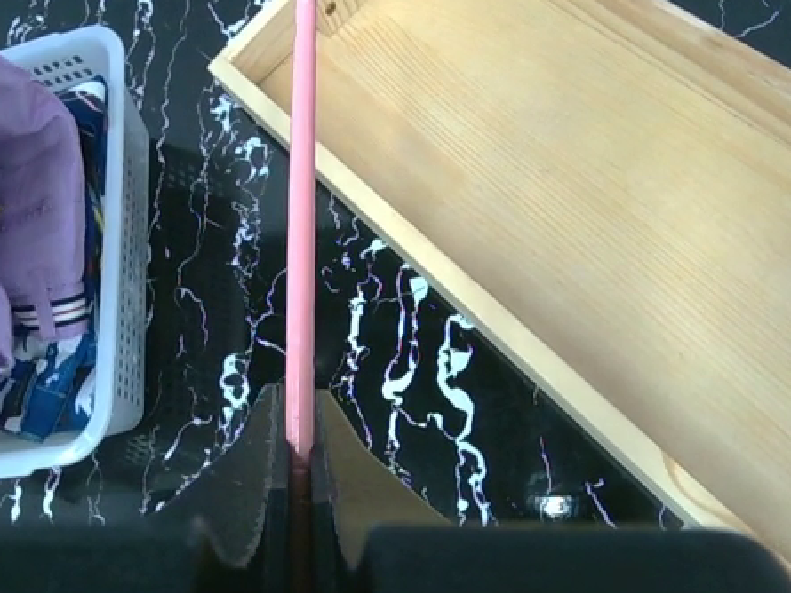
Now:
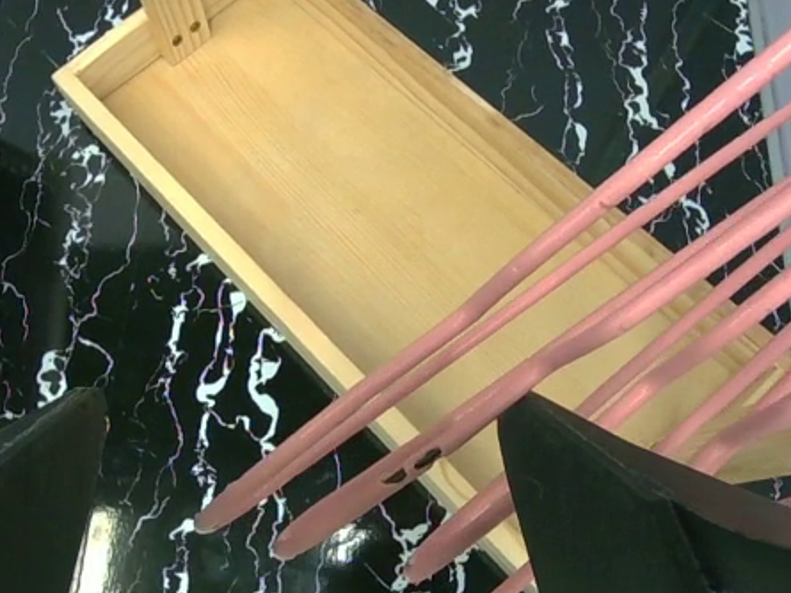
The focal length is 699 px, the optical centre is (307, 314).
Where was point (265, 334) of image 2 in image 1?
[452, 322]
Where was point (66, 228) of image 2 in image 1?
[235, 226]
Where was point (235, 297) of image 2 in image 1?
[415, 283]
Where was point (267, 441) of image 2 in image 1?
[463, 439]
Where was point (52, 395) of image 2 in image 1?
[236, 399]
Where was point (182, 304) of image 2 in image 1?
[359, 295]
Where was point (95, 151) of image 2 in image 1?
[256, 144]
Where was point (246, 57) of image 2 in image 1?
[405, 18]
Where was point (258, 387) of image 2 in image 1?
[449, 381]
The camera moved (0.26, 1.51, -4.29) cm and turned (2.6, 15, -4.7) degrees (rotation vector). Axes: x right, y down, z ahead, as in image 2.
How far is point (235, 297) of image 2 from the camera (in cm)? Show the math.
In image 1: (415, 283)
Lens distortion: small
Without the rotation = (415, 283) rotated by (-2.6, -15, 4.7) degrees = (232, 316)
Shift in y = 316 - 297 = 19 px
Pixels from centre = 316 - 314 = 2 px
Depth = (focal length * move down - pixels from centre * move ahead) / shift = (699 * 1.51 - 2 * (-4.29)) / 19 = (1055.49 - (-8.58)) / 19 = 1064.07 / 19 = 56.0 cm
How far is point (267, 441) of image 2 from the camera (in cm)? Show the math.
In image 1: (463, 439)
Lens distortion: small
Without the rotation = (463, 439) rotated by (-2.6, -15, 4.7) degrees = (266, 474)
Shift in y = 474 - 441 = 33 px
Pixels from centre = 474 - 314 = 160 px
Depth = (focal length * move down - pixels from centre * move ahead) / shift = (699 * 1.51 - 160 * (-4.29)) / 33 = (1055.49 - (-686.4)) / 33 = 1741.89 / 33 = 52.8 cm
